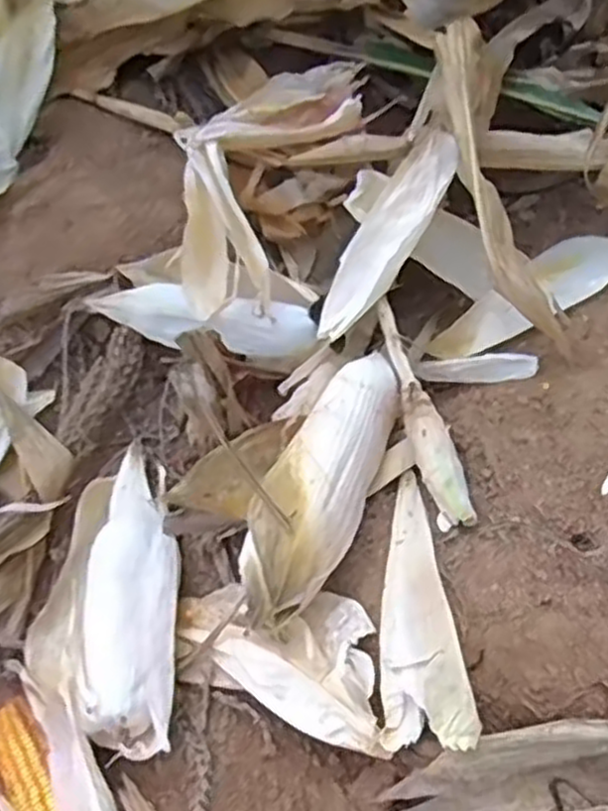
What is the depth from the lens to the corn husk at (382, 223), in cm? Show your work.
Opposite edges: (449, 133), (323, 339)
Real span parallel to the image plane ≈ 23.1 cm
Apparent span = √((449 − 323)² + (339 − 133)²) = 241 px
Focal length ≈ 760 px
Distance from the camera = focal length × real span ÷ apparent span = 760 × 23.1 ÷ 241 = 72.8 cm
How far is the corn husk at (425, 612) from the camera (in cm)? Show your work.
Opposite edges: (405, 474), (416, 740)
Real span parallel to the image plane ≈ 20.0 cm
Apparent span = √((416 − 405)² + (740 − 474)²) = 266 px
Distance from the camera = focal length × real span ÷ apparent span = 760 × 20.0 ÷ 266 = 57.1 cm
